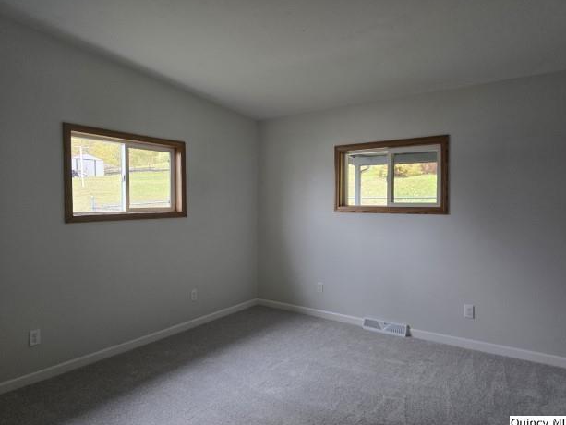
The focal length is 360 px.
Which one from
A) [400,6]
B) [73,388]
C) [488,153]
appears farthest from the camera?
[488,153]

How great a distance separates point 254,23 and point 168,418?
264 cm

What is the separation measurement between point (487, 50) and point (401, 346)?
2.59m

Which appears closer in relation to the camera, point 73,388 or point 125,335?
point 73,388

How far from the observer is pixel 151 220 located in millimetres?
3564

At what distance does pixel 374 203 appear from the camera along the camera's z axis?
400 centimetres

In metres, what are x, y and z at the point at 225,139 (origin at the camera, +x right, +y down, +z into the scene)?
(-0.69, -0.87, 4.35)

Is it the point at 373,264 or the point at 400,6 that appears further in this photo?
the point at 373,264

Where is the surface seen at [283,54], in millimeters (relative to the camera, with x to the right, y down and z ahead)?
(-1, -1283, 2933)

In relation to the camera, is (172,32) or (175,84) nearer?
(172,32)

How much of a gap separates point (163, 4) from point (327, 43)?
117 centimetres

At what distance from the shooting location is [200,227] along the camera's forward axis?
4.07 meters

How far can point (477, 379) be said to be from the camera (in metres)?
2.76

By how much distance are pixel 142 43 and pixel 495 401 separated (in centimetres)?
364

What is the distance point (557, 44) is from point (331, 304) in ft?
10.2

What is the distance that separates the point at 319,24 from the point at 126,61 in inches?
70.1

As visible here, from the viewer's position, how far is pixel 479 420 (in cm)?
224

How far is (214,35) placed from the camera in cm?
267

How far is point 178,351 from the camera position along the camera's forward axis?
10.8 feet

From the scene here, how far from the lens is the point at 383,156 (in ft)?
12.9

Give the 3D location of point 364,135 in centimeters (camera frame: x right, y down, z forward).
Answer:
(88, -84, 394)

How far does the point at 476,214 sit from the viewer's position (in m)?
3.32

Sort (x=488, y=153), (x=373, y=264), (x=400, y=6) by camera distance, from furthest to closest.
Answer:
(x=373, y=264), (x=488, y=153), (x=400, y=6)
